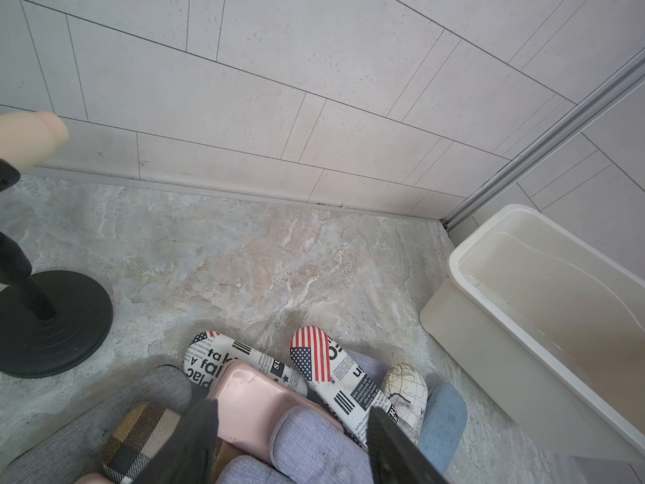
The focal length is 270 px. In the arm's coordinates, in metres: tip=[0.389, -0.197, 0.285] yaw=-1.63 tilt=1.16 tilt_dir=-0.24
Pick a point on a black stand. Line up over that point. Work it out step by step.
Black stand: at (46, 321)
Going straight down, the gripper lands at: (199, 454)
Error right in the image ≈ -0.181 m
Error up in the image ≈ 0.103 m
Image right, in the arm's axes = (cos(yaw), sin(yaw)) = (cos(-1.63), sin(-1.63)) = (-0.059, -0.998)
Image up, in the arm's axes = (-sin(yaw), cos(yaw)) = (0.998, -0.059)
Move = error right × image right + error up × image up = -0.181 × (-0.059, -0.998) + 0.103 × (0.998, -0.059) = (0.113, 0.175) m
New position = tip + move = (0.389, -0.197) + (0.113, 0.175) = (0.502, -0.022) m
Length of the move = √(0.113² + 0.175²) = 0.208 m
Lined up to begin with (within 0.02 m)? 0.208 ≥ 0.02, so no
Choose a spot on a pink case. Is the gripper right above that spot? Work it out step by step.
Pink case: at (253, 400)
Going straight down, the gripper lands at: (199, 454)
Error right in the image ≈ 0.041 m
Error up in the image ≈ 0.042 m
Image right, in the arm's axes = (cos(yaw), sin(yaw)) = (cos(-1.63), sin(-1.63)) = (-0.059, -0.998)
Image up, in the arm's axes = (-sin(yaw), cos(yaw)) = (0.998, -0.059)
Move = error right × image right + error up × image up = 0.041 × (-0.059, -0.998) + 0.042 × (0.998, -0.059) = (0.039, -0.043) m
New position = tip + move = (0.389, -0.197) + (0.039, -0.043) = (0.428, -0.240) m
Length of the move = √(0.039² + (-0.043)²) = 0.058 m
Lined up (within 0.02 m)? 0.058 ≥ 0.02, so no
